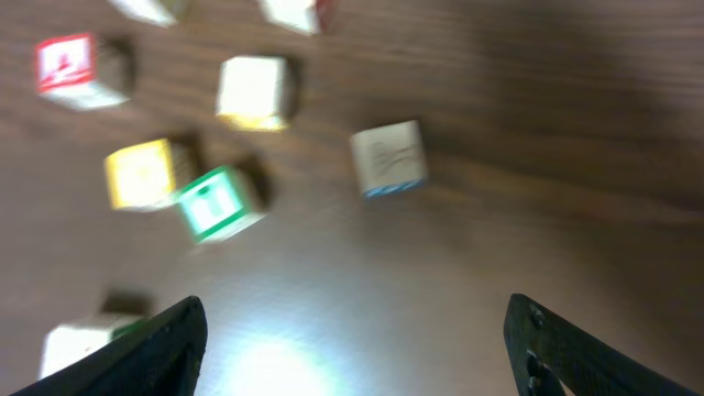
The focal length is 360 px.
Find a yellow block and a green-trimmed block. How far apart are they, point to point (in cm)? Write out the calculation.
Yellow block: pixel (140, 175), depth ≈ 18.7 cm
Green-trimmed block: pixel (218, 201), depth ≈ 18.2 cm
Gap in the image plane ≈ 4.5 cm
Depth gap = 18.7 - 18.2 = 0.5 cm
Total distance = √(gap in the image plane² + depth gap²) = √(4.5² + 0.5²) = 4.5 cm
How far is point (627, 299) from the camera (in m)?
0.193
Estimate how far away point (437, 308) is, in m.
0.200
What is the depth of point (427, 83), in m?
0.212
